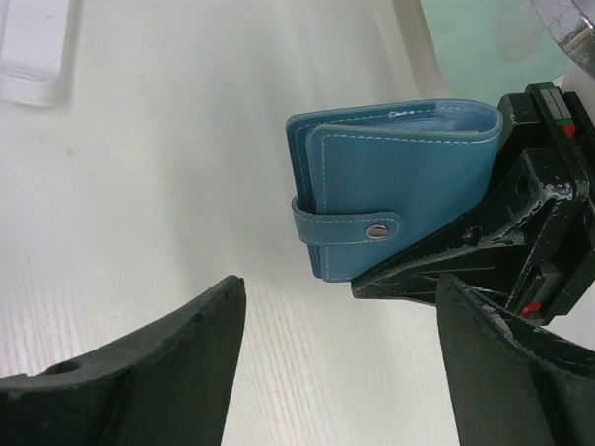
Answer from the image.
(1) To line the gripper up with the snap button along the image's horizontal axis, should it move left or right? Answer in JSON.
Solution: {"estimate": "right"}
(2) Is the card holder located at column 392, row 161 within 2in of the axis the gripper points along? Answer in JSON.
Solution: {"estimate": true}
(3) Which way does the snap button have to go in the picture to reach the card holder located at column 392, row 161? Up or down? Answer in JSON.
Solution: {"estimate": "up"}
